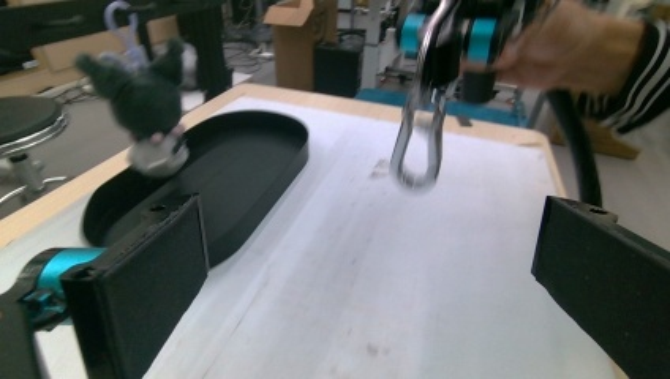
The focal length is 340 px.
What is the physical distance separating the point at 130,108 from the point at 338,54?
186.1cm

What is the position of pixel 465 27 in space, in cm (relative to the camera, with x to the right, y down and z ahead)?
(5.5, -6.9, 14.4)

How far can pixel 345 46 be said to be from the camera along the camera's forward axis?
2062mm

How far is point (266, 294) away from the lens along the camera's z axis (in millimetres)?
280

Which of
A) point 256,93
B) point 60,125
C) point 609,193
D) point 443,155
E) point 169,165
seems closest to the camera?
point 169,165

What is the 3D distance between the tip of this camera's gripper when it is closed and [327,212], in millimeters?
254

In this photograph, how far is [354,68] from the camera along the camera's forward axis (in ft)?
6.595

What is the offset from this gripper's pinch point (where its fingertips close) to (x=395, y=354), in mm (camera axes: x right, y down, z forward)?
(34, 110, 130)

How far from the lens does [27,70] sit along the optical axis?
203.8cm

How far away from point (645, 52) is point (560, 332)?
0.666 ft

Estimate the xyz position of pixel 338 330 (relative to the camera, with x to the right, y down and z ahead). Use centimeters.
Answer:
(0.3, 10.6, 25.6)

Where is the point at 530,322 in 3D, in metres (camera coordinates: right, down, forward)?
(0.154, 0.105, 0.268)

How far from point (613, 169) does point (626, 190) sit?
193mm

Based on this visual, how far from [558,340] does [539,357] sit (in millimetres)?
26

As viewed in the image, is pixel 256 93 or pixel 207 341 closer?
pixel 207 341

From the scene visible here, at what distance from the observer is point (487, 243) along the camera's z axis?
33.7 cm

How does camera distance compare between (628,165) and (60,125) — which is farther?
(628,165)

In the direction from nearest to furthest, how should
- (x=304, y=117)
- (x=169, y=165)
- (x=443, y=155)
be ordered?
(x=169, y=165) → (x=443, y=155) → (x=304, y=117)

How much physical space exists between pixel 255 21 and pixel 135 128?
126.15 inches

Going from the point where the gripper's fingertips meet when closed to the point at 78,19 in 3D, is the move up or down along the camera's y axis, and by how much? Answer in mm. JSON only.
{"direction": "up", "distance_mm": 134}

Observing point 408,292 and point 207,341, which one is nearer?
point 207,341

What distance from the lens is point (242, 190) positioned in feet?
1.284

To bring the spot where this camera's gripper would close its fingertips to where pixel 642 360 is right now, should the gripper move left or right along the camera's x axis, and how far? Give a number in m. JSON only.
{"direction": "right", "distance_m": 0.047}

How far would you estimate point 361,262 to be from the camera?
1.022ft

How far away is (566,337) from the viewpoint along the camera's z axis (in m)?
0.259

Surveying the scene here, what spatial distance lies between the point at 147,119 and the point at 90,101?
228.6cm

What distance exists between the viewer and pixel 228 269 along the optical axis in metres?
0.299
